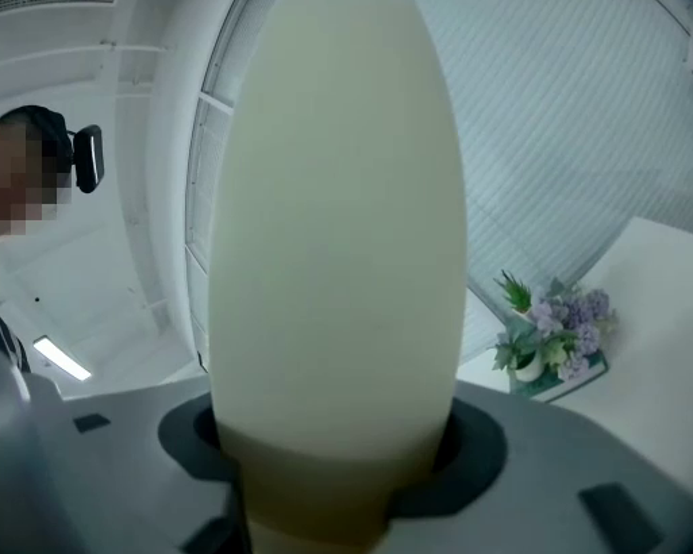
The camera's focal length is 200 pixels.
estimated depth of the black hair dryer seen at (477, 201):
Not in this picture
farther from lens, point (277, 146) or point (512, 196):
Point (512, 196)
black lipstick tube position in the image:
Not in frame
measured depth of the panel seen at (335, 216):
59 millimetres
